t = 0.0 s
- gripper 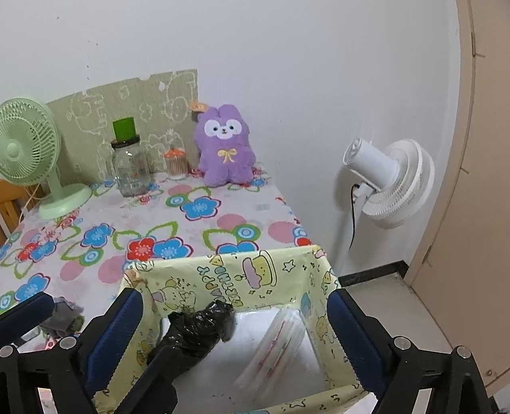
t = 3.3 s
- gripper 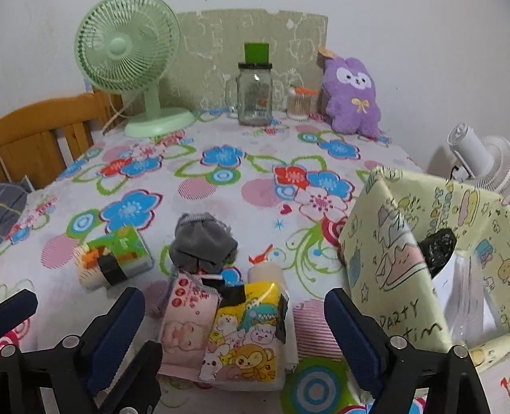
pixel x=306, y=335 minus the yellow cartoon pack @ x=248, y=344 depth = 4.0 cm
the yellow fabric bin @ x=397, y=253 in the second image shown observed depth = 12.4 cm
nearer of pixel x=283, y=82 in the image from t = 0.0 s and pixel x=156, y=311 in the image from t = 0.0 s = pixel x=156, y=311 in the image from t = 0.0 s
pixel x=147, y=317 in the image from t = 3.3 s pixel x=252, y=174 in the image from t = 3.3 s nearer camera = pixel x=147, y=317 in the image from t = 3.3 s
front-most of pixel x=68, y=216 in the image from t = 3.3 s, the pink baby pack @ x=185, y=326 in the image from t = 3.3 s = the pink baby pack @ x=185, y=326 in the image from t = 3.3 s
